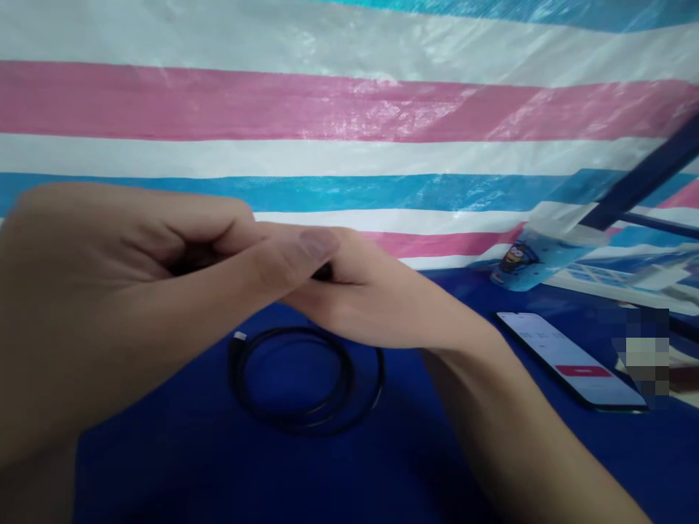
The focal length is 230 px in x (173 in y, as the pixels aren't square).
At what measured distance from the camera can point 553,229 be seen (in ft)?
1.459

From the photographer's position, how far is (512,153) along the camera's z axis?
15.59 inches

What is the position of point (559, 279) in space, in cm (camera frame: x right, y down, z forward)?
(39.0, 4.2, 54.2)

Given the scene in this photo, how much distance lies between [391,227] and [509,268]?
0.234 meters

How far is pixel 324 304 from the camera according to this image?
8.5 centimetres

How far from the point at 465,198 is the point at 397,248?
5.97 inches

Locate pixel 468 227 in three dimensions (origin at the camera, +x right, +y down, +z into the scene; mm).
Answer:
(206, -82, 470)

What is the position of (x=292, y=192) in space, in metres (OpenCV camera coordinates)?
(-0.088, -0.141, 0.340)

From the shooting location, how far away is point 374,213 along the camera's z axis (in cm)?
43.5

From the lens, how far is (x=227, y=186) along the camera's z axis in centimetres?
29.6

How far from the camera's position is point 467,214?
0.442m

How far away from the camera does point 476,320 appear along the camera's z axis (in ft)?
0.402

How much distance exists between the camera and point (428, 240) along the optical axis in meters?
0.480

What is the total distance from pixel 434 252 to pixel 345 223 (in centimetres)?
20.5

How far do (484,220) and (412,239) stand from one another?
12.1 centimetres

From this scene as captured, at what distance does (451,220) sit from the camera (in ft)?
1.466
